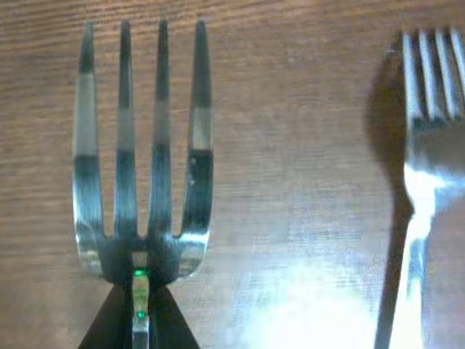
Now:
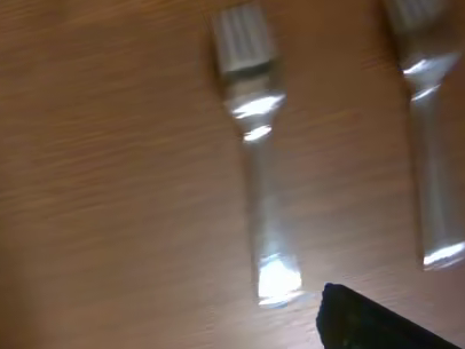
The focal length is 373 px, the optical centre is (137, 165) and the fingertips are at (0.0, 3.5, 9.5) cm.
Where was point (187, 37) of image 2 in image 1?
[358, 65]
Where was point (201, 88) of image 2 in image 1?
[358, 143]
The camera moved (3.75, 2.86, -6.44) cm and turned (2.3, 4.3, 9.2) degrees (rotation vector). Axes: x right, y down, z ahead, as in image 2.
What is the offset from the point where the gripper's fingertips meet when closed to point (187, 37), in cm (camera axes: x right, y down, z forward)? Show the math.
Match in image 1: (358, 65)
Lens distortion: small
Without the rotation = (358, 65) rotated by (-2.3, -4.3, -9.2) degrees = (303, 54)
Disparity in x = 303 - 187 = 116 px
Pixels from centre = 303 - 137 = 166 px
Depth = (focal length * move right - pixels from centre * move ahead) / disparity = (373 * 3.75 - 166 * (-6.44)) / 116 = (1398.75 - (-1069.04)) / 116 = 2467.79 / 116 = 21.3 cm
Right of the camera = (x - centre x) * depth / focal length = (187 - 137) * 21.3 / 373 = 2.9 cm
Down from the camera = (y - centre y) * depth / focal length = (37 - 165) * 21.3 / 373 = -7.3 cm
From the fingertips = (right, down, depth) - fingertips = (2.9, -7.3, 21.3) - (0.0, 3.5, 9.5) = (2.9, -10.8, 11.8) cm
Between the fingers? no
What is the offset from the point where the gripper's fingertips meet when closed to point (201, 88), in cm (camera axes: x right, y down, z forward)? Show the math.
Match in image 1: (358, 143)
Lens distortion: small
Without the rotation = (358, 143) rotated by (-2.3, -4.3, -9.2) degrees = (316, 127)
Disparity in x = 316 - 201 = 115 px
Pixels from centre = 316 - 137 = 179 px
Depth = (focal length * move right - pixels from centre * move ahead) / disparity = (373 * 3.75 - 179 * (-6.44)) / 115 = (1398.75 - (-1152.76)) / 115 = 2551.51 / 115 = 22.2 cm
Right of the camera = (x - centre x) * depth / focal length = (201 - 137) * 22.2 / 373 = 3.8 cm
Down from the camera = (y - centre y) * depth / focal length = (88 - 165) * 22.2 / 373 = -4.6 cm
From the fingertips = (right, down, depth) - fingertips = (3.8, -4.6, 22.2) - (0.0, 3.5, 9.5) = (3.8, -8.1, 12.7) cm
Between the fingers? no
